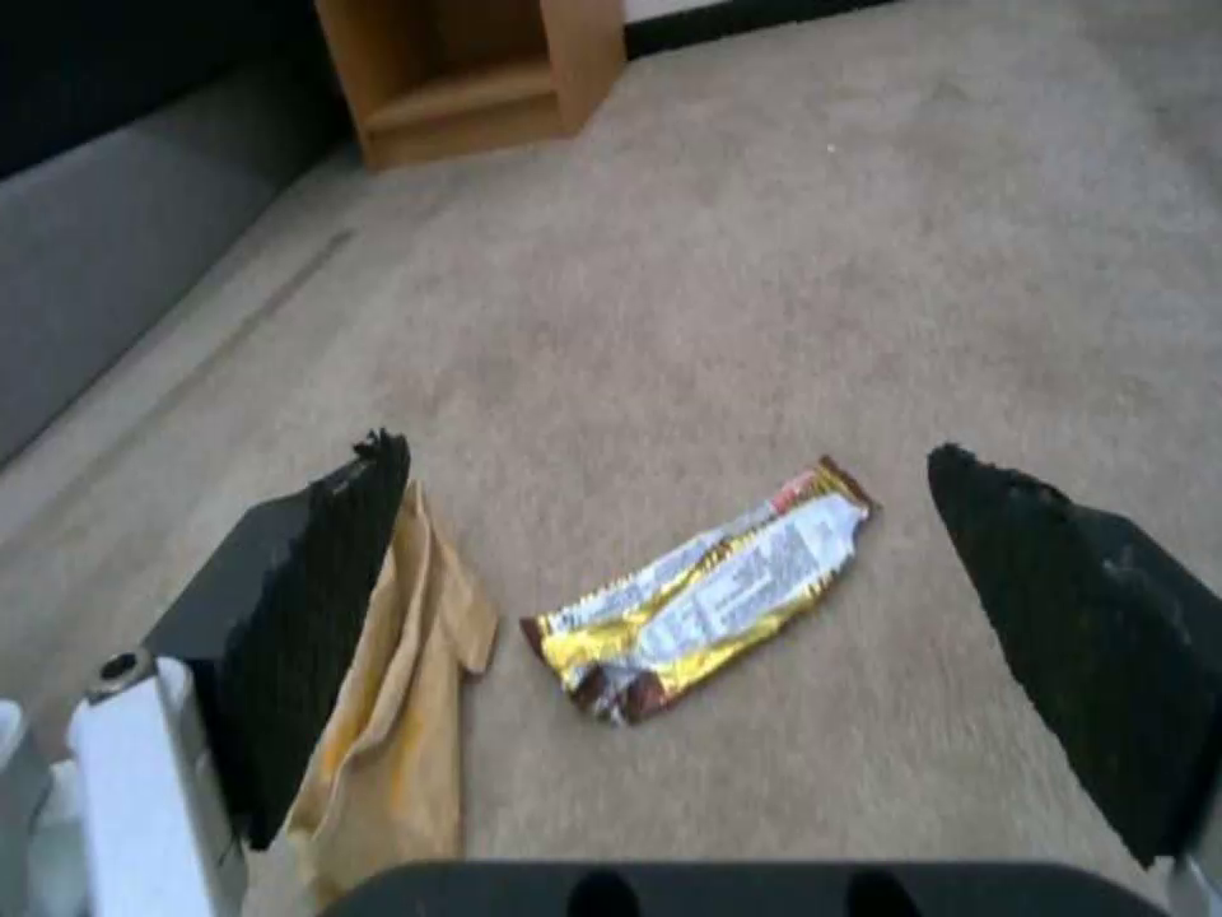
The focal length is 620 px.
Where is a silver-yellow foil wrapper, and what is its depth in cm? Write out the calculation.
Position in the image: (634, 645)
Edge pixels: (560, 681), (874, 512)
Size in pixels = sqrt((874 - 560)^2 + (681 - 512)^2) = 357 px
True size: about 19.7 cm
Distance from the camera = focal length * true size / size in pixels = 620 * 19.7 / 357 = 34.2 cm
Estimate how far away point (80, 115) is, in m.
0.78
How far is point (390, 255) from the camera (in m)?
0.84
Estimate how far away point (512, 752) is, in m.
0.33
